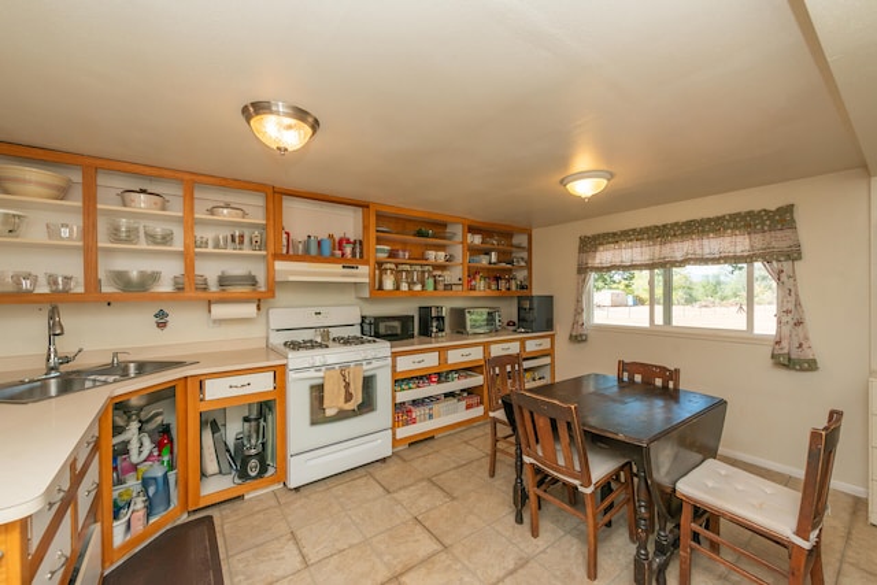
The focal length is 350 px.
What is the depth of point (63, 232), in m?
2.184
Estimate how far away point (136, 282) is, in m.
2.379
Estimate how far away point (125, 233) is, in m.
2.379
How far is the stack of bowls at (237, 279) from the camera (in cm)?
273.6
